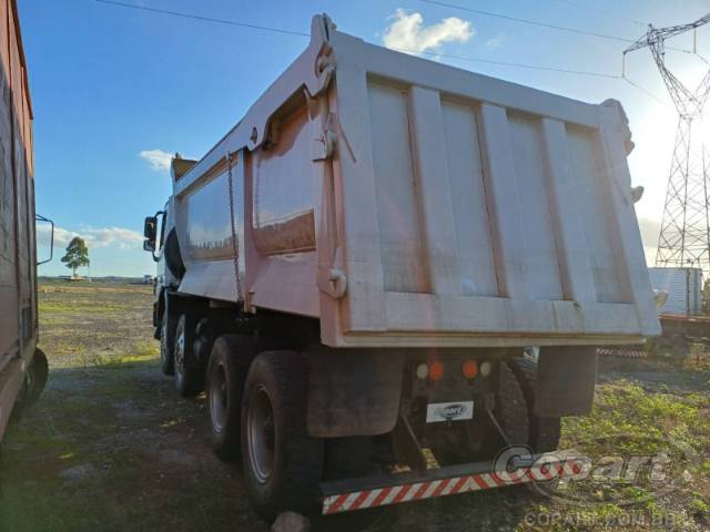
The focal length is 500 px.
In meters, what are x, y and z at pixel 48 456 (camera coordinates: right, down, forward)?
(-2.79, 1.73, 4.57)

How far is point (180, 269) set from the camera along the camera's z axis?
25.0ft

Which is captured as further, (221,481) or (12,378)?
(221,481)

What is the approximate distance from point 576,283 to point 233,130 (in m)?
3.31

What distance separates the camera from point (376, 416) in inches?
114

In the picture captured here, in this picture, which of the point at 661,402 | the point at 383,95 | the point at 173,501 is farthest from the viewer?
the point at 661,402

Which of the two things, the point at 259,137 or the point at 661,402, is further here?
the point at 661,402

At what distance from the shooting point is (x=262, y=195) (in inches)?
159

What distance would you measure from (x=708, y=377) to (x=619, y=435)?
5.74 metres

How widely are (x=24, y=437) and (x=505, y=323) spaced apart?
16.2 feet

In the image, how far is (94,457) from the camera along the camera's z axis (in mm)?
4559

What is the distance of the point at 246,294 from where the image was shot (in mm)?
4188

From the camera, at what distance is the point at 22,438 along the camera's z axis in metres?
5.03

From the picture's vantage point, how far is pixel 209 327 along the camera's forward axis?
20.2 feet

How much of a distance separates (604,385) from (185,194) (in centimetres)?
724

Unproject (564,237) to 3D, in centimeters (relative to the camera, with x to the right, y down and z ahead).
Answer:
(136, -18, 327)

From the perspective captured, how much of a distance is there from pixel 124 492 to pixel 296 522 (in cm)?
154

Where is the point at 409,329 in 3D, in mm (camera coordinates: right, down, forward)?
(290, 337, 2645)

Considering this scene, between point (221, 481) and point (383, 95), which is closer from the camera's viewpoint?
point (383, 95)

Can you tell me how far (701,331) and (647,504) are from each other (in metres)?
11.2

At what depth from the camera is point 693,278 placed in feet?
63.6

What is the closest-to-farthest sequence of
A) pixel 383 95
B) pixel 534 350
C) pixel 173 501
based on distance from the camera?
pixel 383 95
pixel 173 501
pixel 534 350

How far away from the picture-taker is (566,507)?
3.67 m
